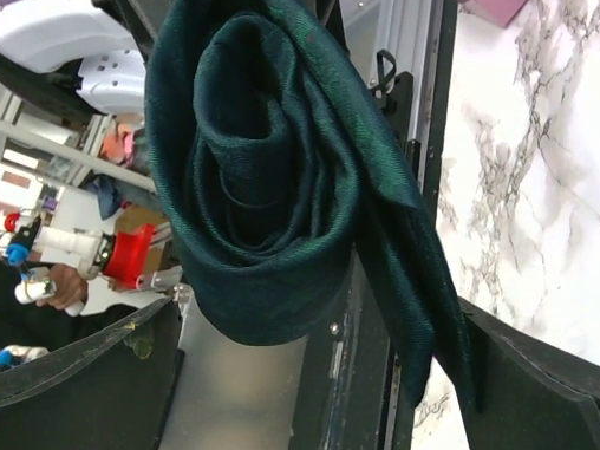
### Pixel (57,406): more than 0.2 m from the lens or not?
No.

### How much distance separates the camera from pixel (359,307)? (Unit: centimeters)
45.5 cm.

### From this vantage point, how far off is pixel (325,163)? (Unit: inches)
4.1 in.

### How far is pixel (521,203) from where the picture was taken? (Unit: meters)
0.341 m.

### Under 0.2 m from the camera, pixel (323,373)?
No.

